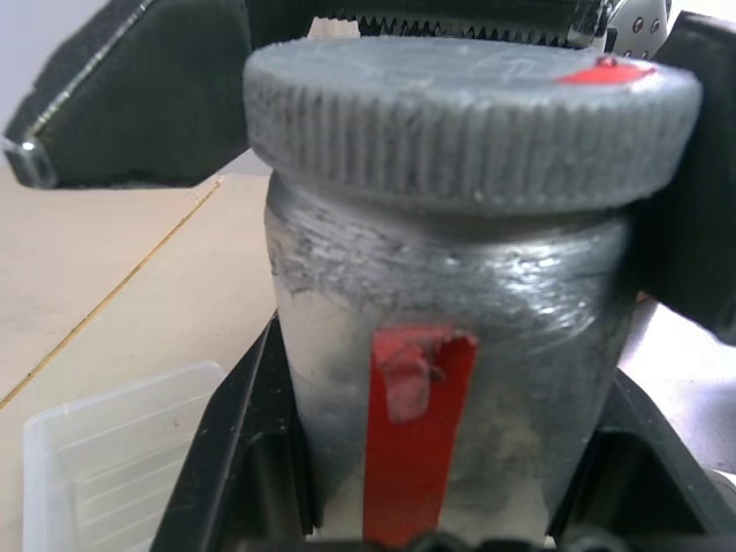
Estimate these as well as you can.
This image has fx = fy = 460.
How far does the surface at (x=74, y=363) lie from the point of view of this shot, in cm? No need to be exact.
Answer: roughly 31 centimetres
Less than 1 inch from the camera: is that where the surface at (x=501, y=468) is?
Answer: no
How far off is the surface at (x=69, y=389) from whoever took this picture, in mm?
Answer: roughly 290 millimetres
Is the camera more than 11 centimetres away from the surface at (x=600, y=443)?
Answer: no
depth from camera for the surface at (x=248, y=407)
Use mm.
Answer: roughly 63 millimetres
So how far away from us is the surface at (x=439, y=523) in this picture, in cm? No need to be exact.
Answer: roughly 6 centimetres
